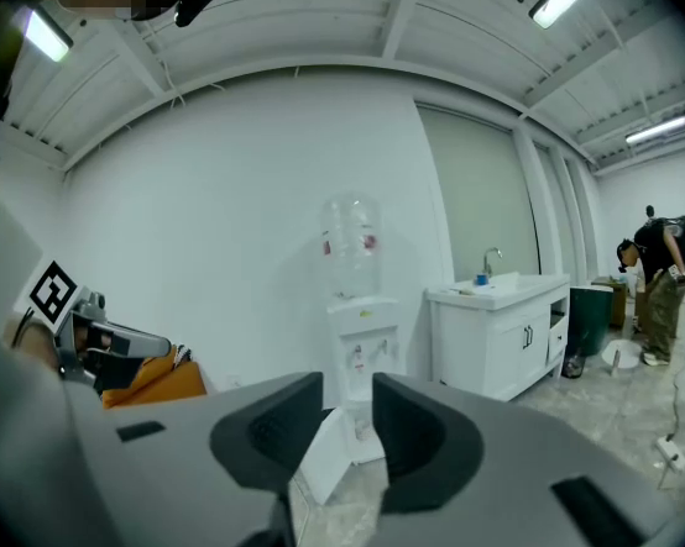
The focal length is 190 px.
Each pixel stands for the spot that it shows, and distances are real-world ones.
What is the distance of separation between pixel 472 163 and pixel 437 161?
1.526 ft

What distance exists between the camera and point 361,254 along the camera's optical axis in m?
0.76

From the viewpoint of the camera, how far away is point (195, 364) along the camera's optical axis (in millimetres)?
984

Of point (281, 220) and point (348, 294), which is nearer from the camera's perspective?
point (348, 294)

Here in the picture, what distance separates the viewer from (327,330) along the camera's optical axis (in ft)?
3.59

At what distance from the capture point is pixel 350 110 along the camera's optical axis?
1.16m

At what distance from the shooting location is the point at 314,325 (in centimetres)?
108.7

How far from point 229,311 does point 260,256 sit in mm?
396

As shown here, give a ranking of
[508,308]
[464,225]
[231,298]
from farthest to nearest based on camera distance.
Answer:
[464,225], [231,298], [508,308]

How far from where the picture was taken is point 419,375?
45.40 inches

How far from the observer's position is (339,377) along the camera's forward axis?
0.71m

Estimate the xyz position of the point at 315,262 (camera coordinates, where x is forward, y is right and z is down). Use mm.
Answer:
(1101, -158, -67)

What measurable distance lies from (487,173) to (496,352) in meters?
1.76

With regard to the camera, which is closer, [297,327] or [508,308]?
[508,308]

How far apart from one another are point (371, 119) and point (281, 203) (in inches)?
37.13

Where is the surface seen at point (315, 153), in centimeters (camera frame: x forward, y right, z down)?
(112.0, -17.7, -79.6)

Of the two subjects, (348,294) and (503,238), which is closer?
(348,294)

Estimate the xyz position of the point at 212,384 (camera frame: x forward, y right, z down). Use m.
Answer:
(1.005, -0.894, 0.751)

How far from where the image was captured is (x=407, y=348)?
1.15m

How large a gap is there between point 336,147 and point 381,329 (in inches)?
46.16

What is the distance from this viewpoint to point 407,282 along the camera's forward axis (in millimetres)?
1159

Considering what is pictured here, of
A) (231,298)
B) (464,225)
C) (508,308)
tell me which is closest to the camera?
(508,308)

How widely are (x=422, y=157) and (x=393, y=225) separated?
62.2cm
